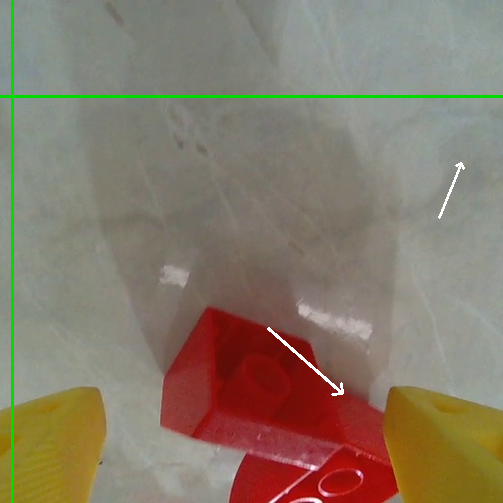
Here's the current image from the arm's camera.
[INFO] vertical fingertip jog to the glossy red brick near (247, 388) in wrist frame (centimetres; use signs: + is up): 0.6
